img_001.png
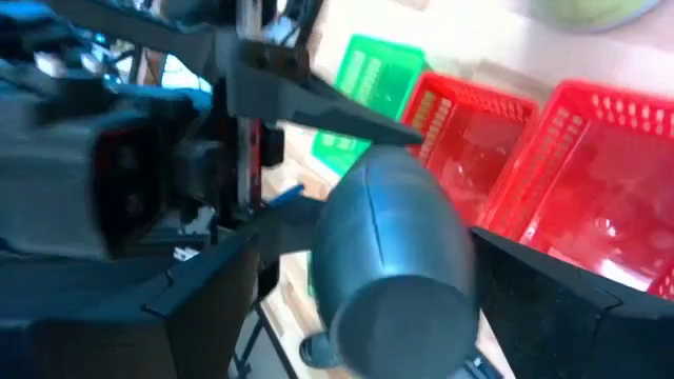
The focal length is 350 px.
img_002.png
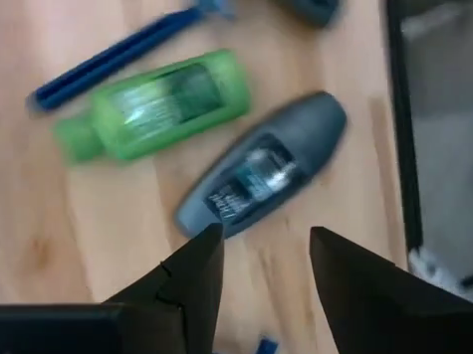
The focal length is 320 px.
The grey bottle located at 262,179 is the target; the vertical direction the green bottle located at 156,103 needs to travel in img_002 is down.
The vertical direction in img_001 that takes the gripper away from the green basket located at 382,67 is down.
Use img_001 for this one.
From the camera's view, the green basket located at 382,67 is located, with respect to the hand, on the right.
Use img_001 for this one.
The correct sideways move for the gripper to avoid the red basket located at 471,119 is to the left.
